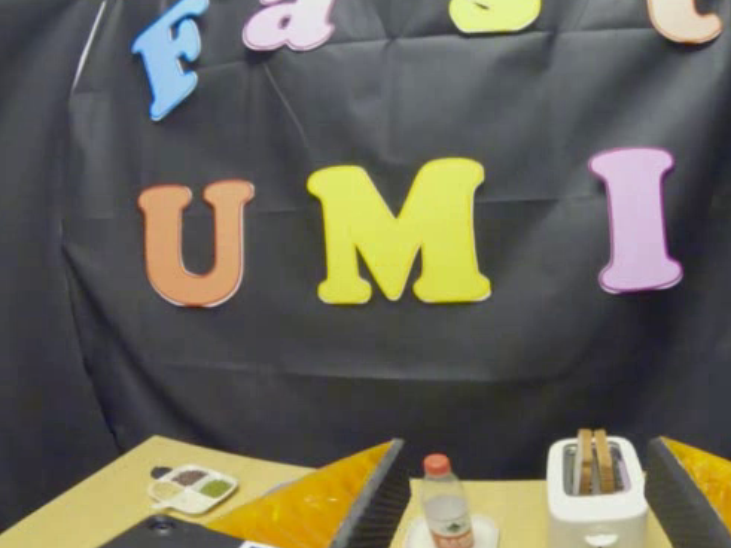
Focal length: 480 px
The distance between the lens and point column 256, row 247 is 99 cm.
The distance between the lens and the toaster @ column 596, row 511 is 43 cm.
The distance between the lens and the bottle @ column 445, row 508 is 53 cm.
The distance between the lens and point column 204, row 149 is 102 cm.
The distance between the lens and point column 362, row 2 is 91 cm.
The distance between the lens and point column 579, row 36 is 77 cm.
